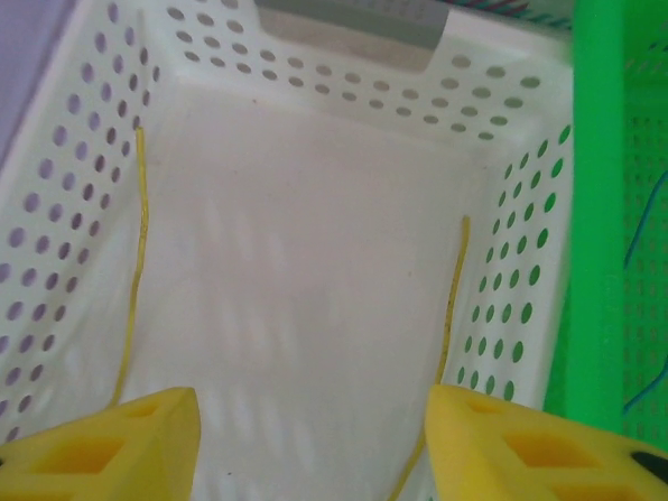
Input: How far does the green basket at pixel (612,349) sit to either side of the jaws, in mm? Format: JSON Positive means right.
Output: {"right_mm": 93}
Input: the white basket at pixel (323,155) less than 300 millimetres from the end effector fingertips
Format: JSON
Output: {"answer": true}
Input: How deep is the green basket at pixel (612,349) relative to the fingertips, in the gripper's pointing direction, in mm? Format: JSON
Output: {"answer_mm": 39}
